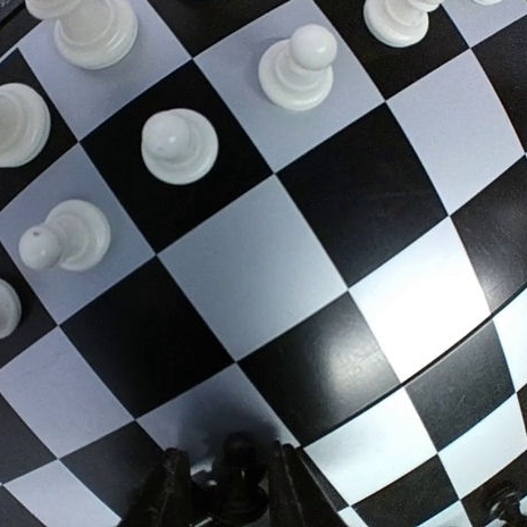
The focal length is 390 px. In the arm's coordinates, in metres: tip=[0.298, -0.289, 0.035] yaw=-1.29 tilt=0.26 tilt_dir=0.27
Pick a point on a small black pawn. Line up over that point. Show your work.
Small black pawn: at (504, 501)
Spot straight below the gripper: (230, 462)
Offset right in the picture ≈ 0.100 m
Offset up in the picture ≈ -0.037 m
Picture right, in the arm's axes = (cos(yaw), sin(yaw)) = (cos(-1.29), sin(-1.29)) = (0.277, -0.961)
Picture up, in the arm's axes = (-sin(yaw), cos(yaw)) = (0.961, 0.277)
Move = offset right · picture right + offset up · picture up = 0.100 · (0.277, -0.961) + (-0.037) · (0.961, 0.277) = (-0.008, -0.106) m
Goal = tip + move = (0.298, -0.289) + (-0.008, -0.106) = (0.290, -0.395) m
Distance to move = √((-0.008)² + (-0.106)²) = 0.106 m
Lined up before the move (within 0.02 m)? 0.106 ≥ 0.02, so no
